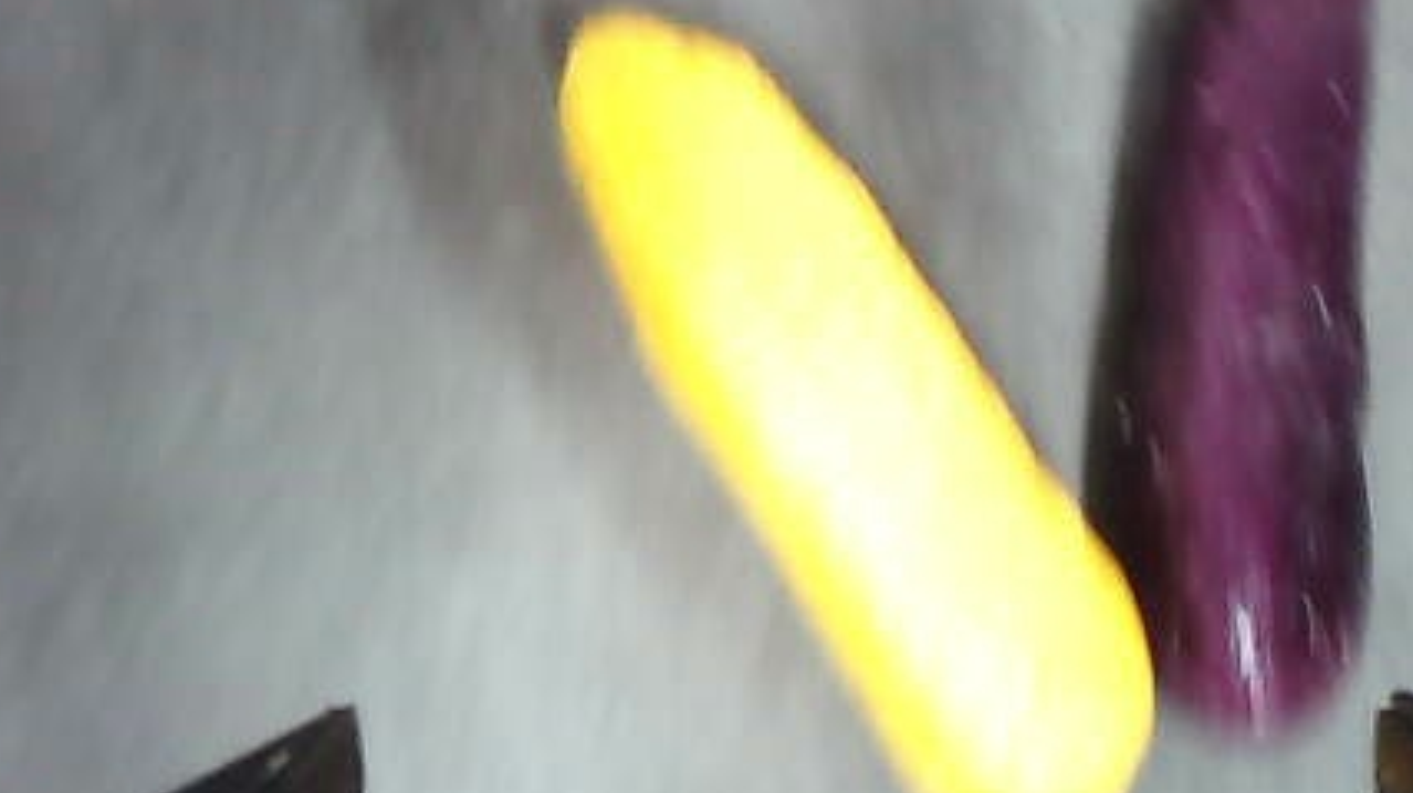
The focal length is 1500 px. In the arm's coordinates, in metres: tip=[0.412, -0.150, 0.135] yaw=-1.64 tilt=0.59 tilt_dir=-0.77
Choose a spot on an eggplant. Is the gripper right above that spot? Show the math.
Eggplant: at (1235, 519)
Going straight down, the gripper lands at: (588, 670)
Offset right in the picture: about 0.096 m
Offset up in the picture: about 0.024 m
Picture right, in the arm's axes = (cos(yaw), sin(yaw)) = (cos(-1.64), sin(-1.64)) = (-0.069, -0.998)
Picture up, in the arm's axes = (-sin(yaw), cos(yaw)) = (0.998, -0.069)
Move = offset right * picture right + offset up * picture up = 0.096 * (-0.069, -0.998) + 0.024 * (0.998, -0.069) = (0.017, -0.097) m
Target = tip + move = (0.412, -0.150) + (0.017, -0.097) = (0.429, -0.247) m
Length of the move = sqrt(0.017^2 + (-0.097)^2) = 0.098 m
Lined up (within 0.02 m)? 0.098 >= 0.02, so no
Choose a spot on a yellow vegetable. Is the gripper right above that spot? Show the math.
Yellow vegetable: at (956, 585)
Going straight down, the gripper lands at: (588, 670)
Offset right in the picture: about 0.046 m
Offset up in the picture: about 0.013 m
Picture right, in the arm's axes = (cos(yaw), sin(yaw)) = (cos(-1.64), sin(-1.64)) = (-0.069, -0.998)
Picture up, in the arm's axes = (-sin(yaw), cos(yaw)) = (0.998, -0.069)
Move = offset right * picture right + offset up * picture up = 0.046 * (-0.069, -0.998) + 0.013 * (0.998, -0.069) = (0.010, -0.047) m
Target = tip + move = (0.412, -0.150) + (0.010, -0.047) = (0.422, -0.197) m
Length of the move = sqrt(0.010^2 + (-0.047)^2) = 0.048 m
Lined up (within 0.02 m)? 0.048 >= 0.02, so no
